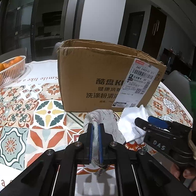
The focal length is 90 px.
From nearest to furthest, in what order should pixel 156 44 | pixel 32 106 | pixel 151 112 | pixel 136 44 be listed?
pixel 32 106, pixel 151 112, pixel 156 44, pixel 136 44

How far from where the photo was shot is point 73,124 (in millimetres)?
191

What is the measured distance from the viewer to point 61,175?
1.49 inches

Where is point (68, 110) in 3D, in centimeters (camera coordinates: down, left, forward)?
(3.0, 7.0, 20.9)

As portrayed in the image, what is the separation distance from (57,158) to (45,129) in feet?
0.449

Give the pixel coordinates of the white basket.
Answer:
(6, 72)

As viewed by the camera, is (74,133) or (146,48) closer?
(74,133)

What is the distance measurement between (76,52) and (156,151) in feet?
0.850

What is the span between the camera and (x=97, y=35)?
1.104 meters

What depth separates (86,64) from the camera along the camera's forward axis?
14.2 cm

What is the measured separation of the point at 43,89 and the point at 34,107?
0.086 metres

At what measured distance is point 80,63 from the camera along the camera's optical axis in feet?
0.456

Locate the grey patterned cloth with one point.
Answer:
(104, 120)

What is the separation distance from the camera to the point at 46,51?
8.291ft

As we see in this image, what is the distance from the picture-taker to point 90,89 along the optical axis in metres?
0.176

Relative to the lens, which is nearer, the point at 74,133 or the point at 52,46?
the point at 74,133

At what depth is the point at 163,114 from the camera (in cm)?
26.3

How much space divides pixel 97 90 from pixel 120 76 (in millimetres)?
52

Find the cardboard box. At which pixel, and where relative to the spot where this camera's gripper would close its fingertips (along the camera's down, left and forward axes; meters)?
[96, 72], offset (-0.085, -0.002, 0.025)

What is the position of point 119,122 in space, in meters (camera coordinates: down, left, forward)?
(0.054, -0.046, 0.194)
